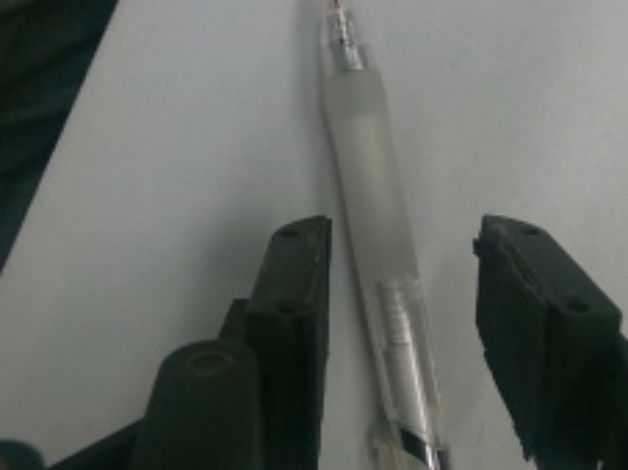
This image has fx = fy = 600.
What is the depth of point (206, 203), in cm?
11.4
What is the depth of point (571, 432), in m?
0.07
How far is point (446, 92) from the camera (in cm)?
12.5
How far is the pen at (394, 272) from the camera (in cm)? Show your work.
Physical span ≈ 1.1 cm
Endpoints: (362, 279), (416, 269)
Span in the image = √((416 − 362)² + (279 − 269)²) = 55 px
Depth = focal length × physical span / span in the image = 600 × 1.1 / 55 = 12.0 cm
